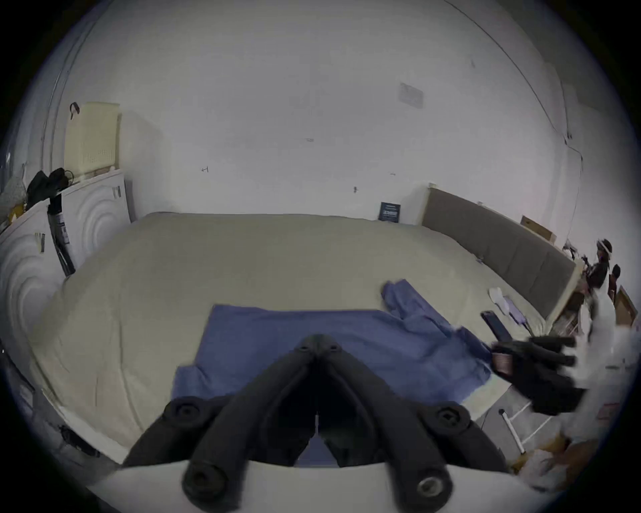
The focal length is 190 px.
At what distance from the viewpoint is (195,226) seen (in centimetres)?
80.1

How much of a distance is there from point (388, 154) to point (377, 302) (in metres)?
1.09

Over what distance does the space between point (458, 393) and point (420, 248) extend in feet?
2.41

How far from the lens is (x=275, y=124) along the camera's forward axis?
2.994 feet

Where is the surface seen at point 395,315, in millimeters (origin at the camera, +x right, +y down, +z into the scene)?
(193, 149, 451)

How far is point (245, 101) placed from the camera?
79.6 centimetres

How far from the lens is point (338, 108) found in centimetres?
92.5

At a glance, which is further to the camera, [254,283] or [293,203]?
[293,203]

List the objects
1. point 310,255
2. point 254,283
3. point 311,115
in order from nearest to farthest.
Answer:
point 254,283, point 310,255, point 311,115

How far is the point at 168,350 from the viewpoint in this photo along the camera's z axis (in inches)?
10.56

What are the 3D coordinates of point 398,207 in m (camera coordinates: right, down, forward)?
(0.593, -0.379, 1.344)

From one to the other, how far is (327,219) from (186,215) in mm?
865

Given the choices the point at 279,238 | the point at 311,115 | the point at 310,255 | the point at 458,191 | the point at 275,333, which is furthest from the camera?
the point at 458,191

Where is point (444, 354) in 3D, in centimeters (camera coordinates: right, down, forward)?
(28.1, 22.1, 33.6)

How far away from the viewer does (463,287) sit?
610 mm

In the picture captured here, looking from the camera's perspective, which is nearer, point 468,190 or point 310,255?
point 310,255

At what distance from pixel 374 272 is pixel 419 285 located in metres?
0.17

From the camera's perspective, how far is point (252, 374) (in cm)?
28.0

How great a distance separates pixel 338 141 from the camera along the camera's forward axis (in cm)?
103.6

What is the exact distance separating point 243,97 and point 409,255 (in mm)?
1251

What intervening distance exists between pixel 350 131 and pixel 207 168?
91.4 cm

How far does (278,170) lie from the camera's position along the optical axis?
3.464ft

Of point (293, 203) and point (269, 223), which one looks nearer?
point (269, 223)
